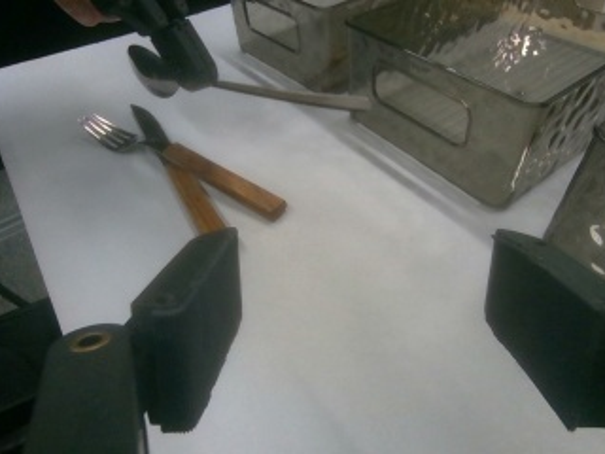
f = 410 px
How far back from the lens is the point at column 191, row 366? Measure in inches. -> roughly 2.8 inches
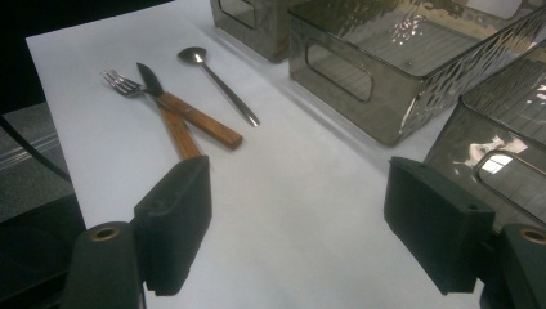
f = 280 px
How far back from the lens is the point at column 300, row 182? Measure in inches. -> roughly 9.2 inches
